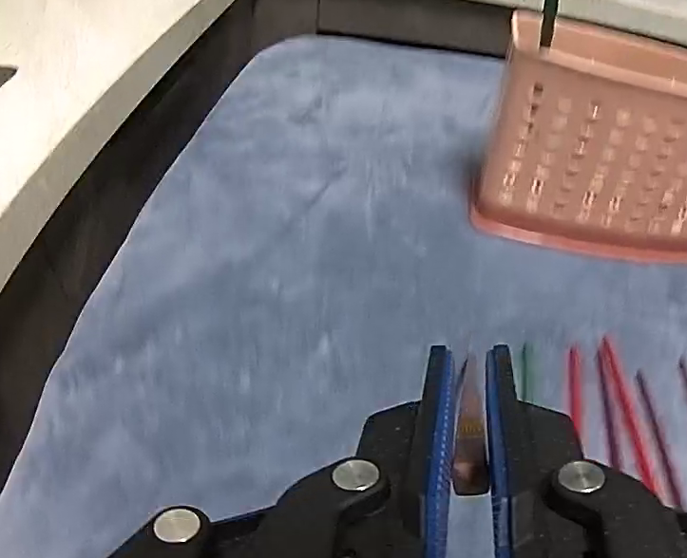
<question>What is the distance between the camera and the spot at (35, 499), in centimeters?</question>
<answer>about 26.2 cm</answer>
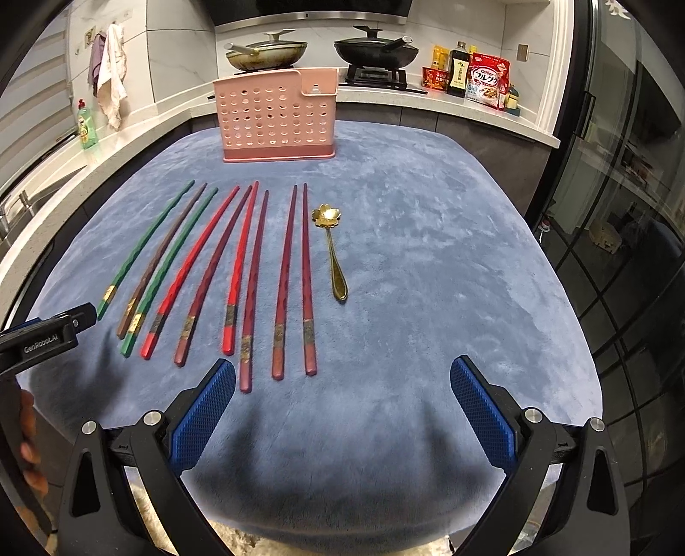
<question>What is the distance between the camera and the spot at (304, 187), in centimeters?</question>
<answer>about 30.6 cm</answer>
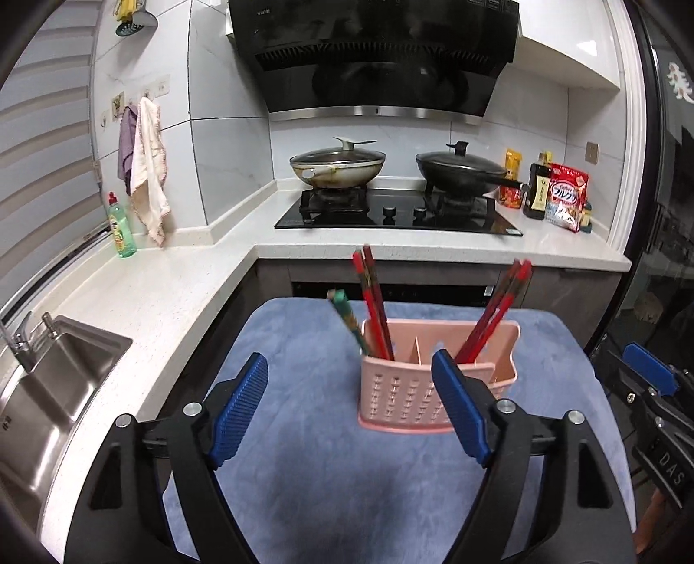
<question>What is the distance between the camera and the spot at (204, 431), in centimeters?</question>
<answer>about 6.3 cm</answer>
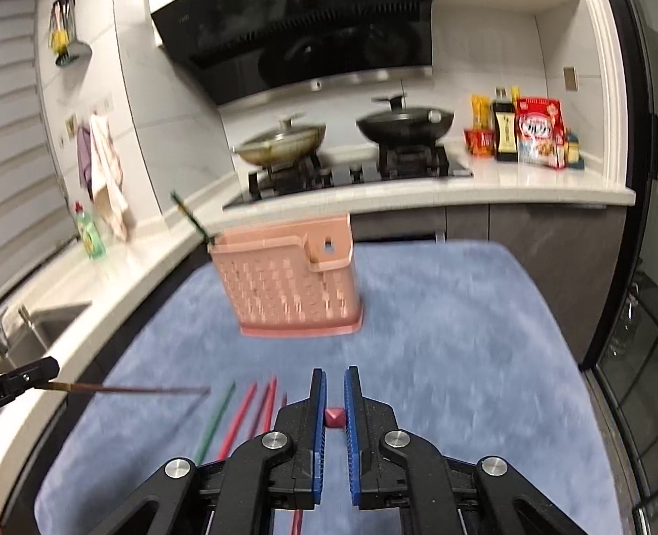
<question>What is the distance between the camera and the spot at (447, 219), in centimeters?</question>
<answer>about 76.4 cm</answer>
